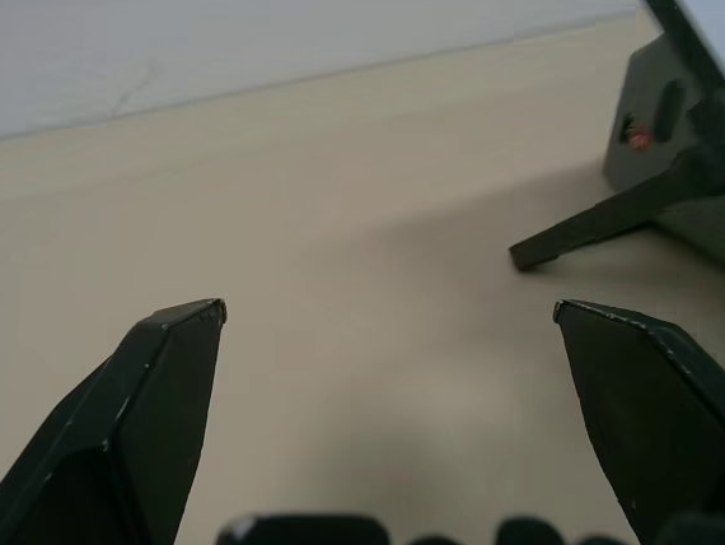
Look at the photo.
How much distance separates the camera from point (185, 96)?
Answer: approx. 45.3 centimetres
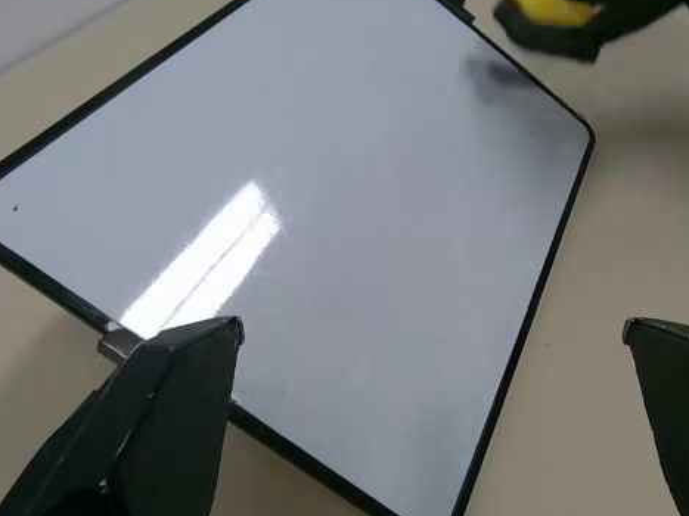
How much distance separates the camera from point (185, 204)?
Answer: approx. 20.7 centimetres
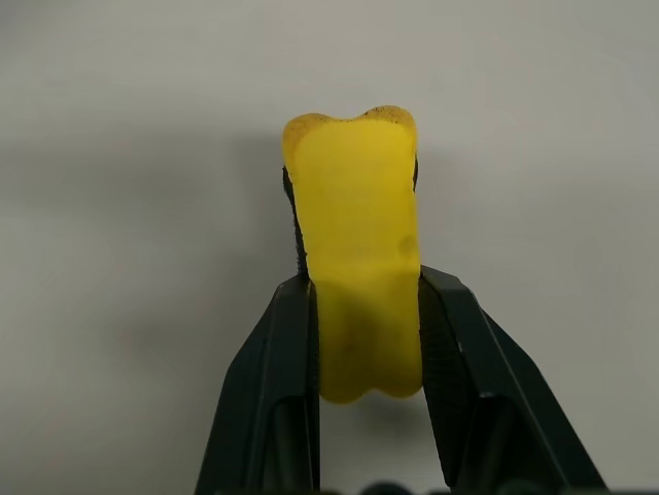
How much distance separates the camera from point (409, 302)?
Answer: approx. 8.7 centimetres
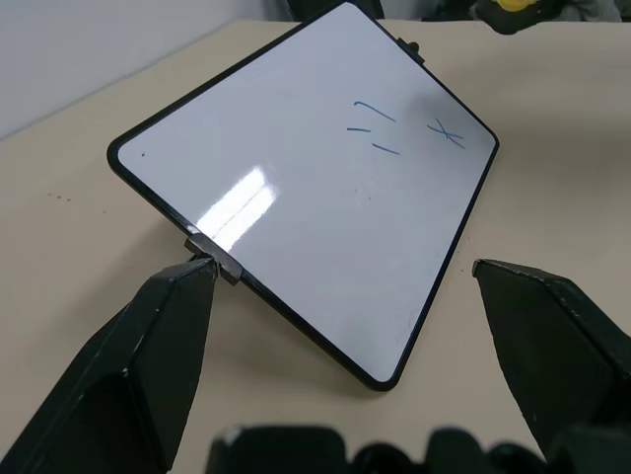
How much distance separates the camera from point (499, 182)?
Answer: approx. 32.4 centimetres
